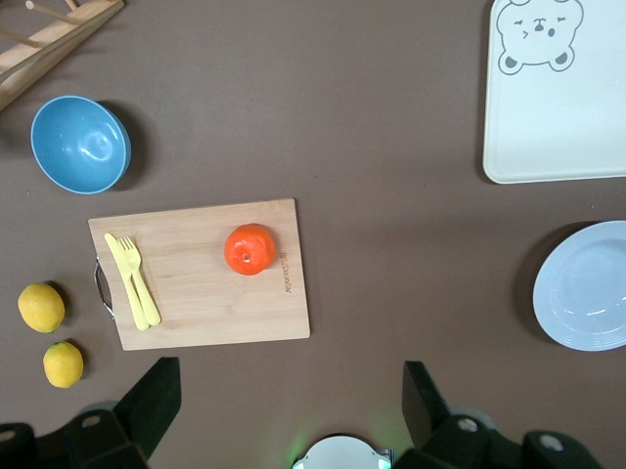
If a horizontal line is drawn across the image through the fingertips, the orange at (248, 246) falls above it.
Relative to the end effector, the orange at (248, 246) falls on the left.
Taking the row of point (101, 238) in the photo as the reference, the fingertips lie below it.
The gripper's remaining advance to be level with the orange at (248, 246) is 38cm.
